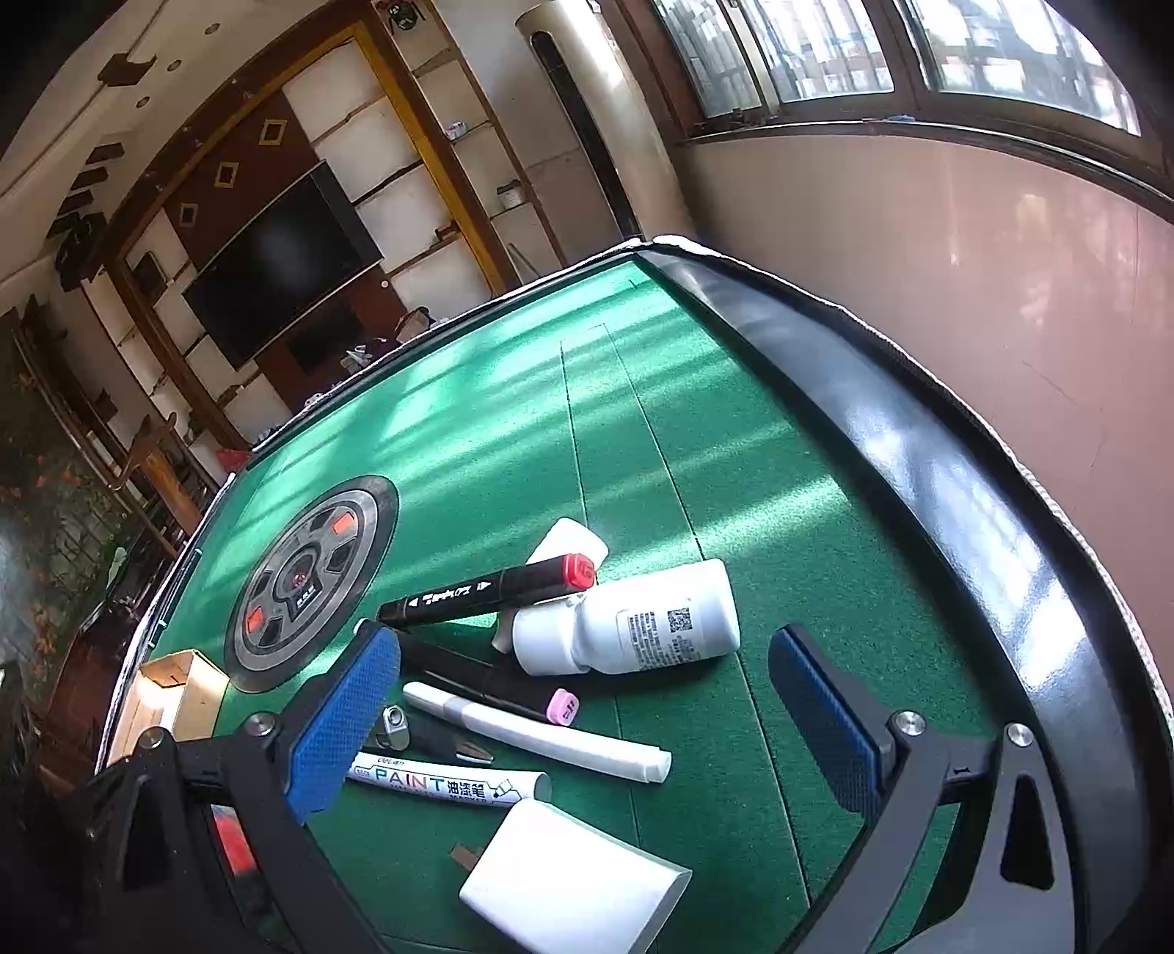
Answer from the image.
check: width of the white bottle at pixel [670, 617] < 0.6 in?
No.
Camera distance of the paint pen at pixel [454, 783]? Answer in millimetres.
Approx. 140 mm.
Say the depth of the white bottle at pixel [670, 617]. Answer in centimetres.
Approx. 14.0 cm.
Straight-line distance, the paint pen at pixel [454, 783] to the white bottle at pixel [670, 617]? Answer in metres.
Approx. 0.103 m.
